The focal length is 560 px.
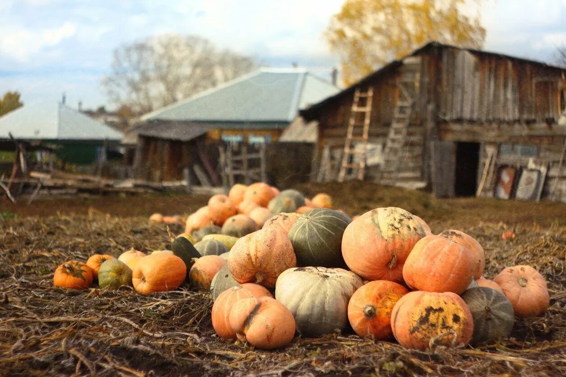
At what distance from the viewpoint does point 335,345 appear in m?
3.83

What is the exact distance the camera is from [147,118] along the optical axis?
36.5 meters

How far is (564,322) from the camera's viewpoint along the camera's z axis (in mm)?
4424

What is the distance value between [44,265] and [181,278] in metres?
2.16

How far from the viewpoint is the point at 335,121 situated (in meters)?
22.5

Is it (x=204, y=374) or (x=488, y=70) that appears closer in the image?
(x=204, y=374)

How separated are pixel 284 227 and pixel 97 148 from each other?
36890 millimetres

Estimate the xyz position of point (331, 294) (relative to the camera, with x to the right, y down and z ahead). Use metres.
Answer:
(0.35, 0.77, 4.07)

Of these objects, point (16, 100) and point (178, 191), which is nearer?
point (178, 191)

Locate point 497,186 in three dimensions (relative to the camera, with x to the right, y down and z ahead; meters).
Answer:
(7.62, -0.07, 19.83)

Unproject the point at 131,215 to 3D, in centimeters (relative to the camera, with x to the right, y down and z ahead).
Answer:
(-387, 69, 1439)

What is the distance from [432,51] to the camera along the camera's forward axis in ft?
66.5

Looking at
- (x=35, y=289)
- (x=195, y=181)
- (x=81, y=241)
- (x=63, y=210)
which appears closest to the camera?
(x=35, y=289)

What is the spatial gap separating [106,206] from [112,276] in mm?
12153

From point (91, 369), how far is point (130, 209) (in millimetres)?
13087

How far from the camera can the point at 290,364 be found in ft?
10.9

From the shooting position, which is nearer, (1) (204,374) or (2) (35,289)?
(1) (204,374)

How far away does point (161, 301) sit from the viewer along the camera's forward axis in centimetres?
472

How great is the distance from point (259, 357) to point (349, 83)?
3613 cm

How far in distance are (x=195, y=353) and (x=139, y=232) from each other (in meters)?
5.35

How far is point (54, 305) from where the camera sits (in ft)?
15.8

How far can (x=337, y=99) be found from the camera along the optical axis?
22318 mm

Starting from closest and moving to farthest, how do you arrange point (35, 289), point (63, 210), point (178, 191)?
point (35, 289) → point (63, 210) → point (178, 191)
